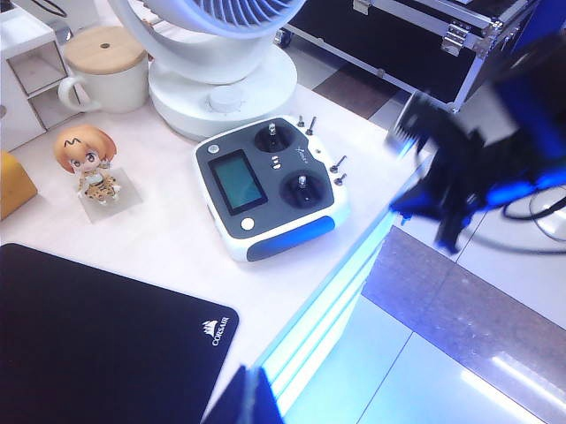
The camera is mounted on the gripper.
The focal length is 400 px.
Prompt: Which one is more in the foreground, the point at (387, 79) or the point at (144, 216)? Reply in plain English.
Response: Of the point at (144, 216) and the point at (387, 79), the one nearer the lens is the point at (144, 216).

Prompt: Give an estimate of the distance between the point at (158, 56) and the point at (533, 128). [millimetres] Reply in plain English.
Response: From the point at (158, 56) to the point at (533, 128) it is 410 millimeters.

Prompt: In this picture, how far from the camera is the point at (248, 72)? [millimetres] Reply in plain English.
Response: Measured from the camera, the point at (248, 72) is 551 millimeters away.

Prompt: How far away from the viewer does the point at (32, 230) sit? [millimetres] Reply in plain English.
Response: The estimated depth of the point at (32, 230) from the camera is 448 millimeters.

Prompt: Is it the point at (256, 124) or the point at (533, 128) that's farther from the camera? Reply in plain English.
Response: Of the point at (256, 124) and the point at (533, 128), the more remote from the camera is the point at (256, 124).

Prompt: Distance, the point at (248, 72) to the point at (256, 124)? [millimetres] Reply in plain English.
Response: The vector from the point at (248, 72) to the point at (256, 124) has a length of 97 millimeters.

